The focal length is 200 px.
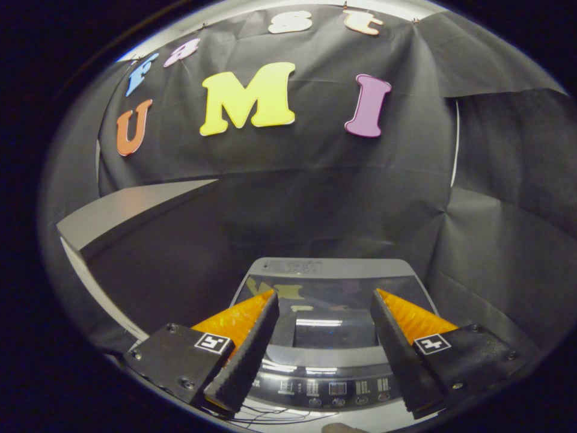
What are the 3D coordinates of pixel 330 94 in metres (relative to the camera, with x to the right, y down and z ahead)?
(0.111, -0.462, 0.517)

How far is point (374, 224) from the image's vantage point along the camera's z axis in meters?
0.715

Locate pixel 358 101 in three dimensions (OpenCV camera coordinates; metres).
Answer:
(0.207, -0.445, 0.523)

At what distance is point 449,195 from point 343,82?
0.598 m

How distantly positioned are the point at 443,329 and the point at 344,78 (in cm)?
75.1

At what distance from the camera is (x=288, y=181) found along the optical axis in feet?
2.188

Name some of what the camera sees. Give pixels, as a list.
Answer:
- grey top-loading washing machine [323, 267]
- control panel [329, 388]

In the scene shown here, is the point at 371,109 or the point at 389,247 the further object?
the point at 389,247

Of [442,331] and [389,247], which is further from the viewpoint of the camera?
[389,247]

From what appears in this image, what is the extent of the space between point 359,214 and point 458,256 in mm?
428

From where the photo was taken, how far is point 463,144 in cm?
43.9

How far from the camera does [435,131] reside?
0.491m

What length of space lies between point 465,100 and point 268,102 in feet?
2.266

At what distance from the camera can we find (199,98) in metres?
0.524

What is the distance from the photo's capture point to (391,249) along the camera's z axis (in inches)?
28.58

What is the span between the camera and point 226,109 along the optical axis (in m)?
0.531

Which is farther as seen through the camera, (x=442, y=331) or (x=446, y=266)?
(x=446, y=266)

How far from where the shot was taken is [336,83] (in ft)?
1.635
